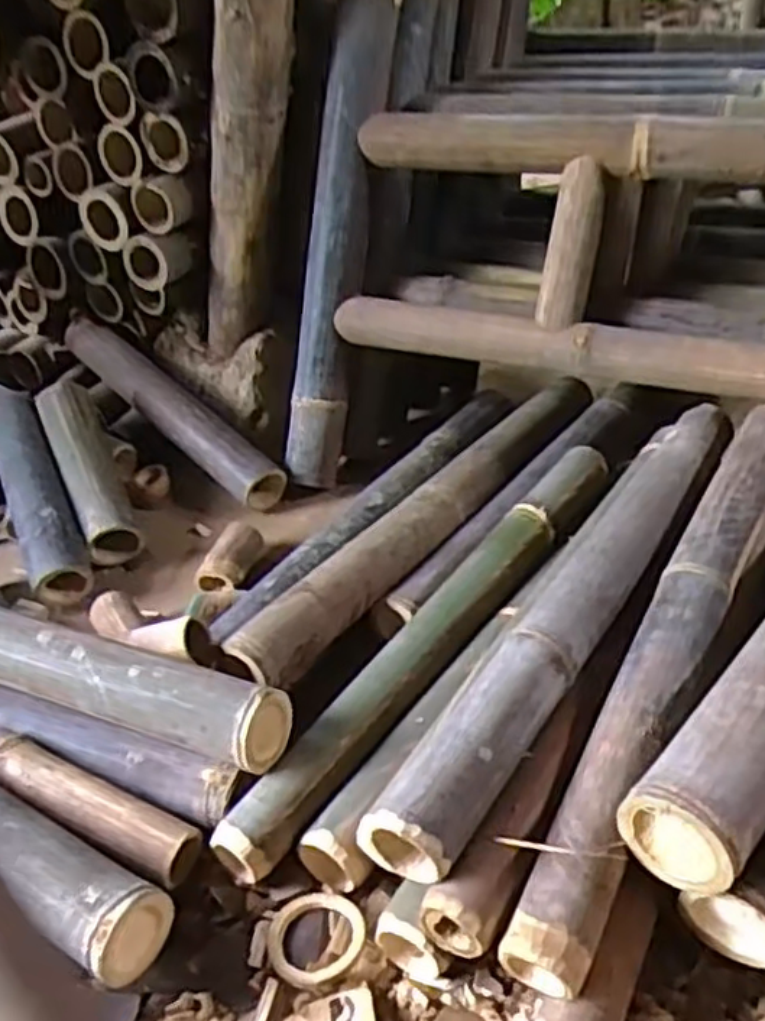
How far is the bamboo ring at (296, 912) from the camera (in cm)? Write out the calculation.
Endpoints: (266, 940), (366, 940)
True span: about 8.1 cm
Span in pixels = 366 - 266 = 100 px
Focal length: about 880 px
Depth = focal length * true span / span in pixels = 880 * 8.1 / 100 = 71.3 cm
